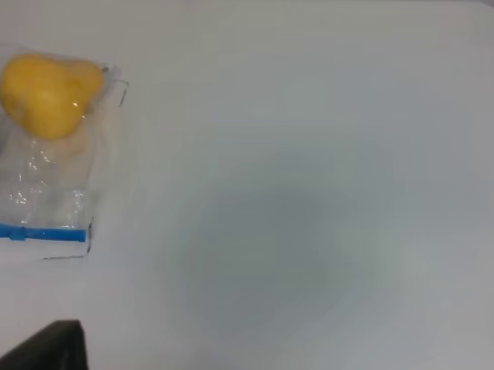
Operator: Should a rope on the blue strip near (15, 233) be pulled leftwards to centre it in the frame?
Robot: no
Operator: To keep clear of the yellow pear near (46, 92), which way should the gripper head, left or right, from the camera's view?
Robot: right
